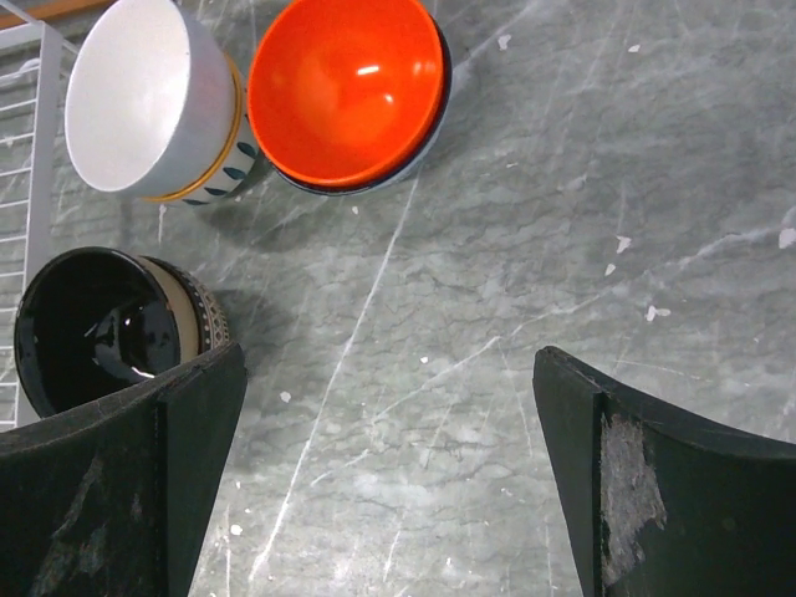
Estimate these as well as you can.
The remaining forward travel before the fingers are even with the orange bowl at (x=346, y=75) is 19.8 centimeters.
The left/right gap between the gripper fingers and the orange bowl at (x=346, y=75) measures 3.3 centimeters to the left.
In the pointing direction, the distance still to close between the jaws and the white bowl at (x=151, y=93) is 18.1 centimeters.
